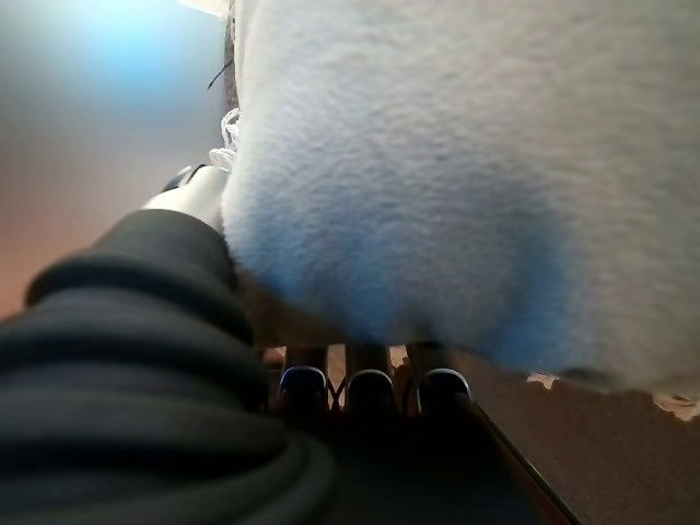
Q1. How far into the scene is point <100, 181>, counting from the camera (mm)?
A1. Approx. 673 millimetres.

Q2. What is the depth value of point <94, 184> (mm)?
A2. Approx. 673 millimetres.

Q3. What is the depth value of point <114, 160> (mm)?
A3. Approx. 667 millimetres.

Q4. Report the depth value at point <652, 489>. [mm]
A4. Approx. 574 millimetres.

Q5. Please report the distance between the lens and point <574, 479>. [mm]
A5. Approx. 692 millimetres.

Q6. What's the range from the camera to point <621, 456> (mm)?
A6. Approx. 625 millimetres.

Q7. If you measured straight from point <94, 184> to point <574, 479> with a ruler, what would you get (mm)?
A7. Approx. 1111 millimetres.

